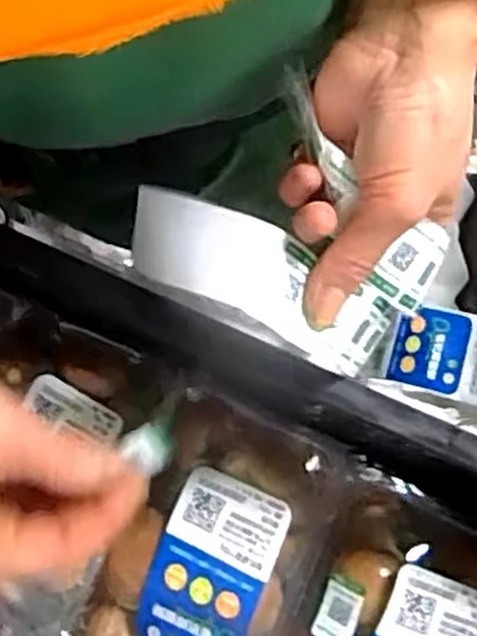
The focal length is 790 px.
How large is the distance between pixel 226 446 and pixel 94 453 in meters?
0.145

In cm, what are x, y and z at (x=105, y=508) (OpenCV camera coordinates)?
(-5.4, 7.5, 33.0)

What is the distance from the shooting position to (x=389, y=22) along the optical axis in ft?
1.003

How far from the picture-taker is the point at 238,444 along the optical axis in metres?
0.468

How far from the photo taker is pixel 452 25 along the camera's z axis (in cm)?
29.5

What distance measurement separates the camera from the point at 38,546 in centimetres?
31.3

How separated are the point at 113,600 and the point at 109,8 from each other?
364 mm

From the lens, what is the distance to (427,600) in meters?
0.445

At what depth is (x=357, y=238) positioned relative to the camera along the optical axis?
320mm

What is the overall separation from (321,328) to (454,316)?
0.285m

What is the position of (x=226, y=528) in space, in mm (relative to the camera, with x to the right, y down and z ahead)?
(-8, 110, 445)

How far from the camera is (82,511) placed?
32.4 cm

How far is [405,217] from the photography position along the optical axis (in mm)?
313

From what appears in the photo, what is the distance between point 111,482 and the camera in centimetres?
33.7

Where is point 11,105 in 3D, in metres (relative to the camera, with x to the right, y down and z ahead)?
(-0.085, -0.079, 0.282)

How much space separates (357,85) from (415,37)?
0.031m

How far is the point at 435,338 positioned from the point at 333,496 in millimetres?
172
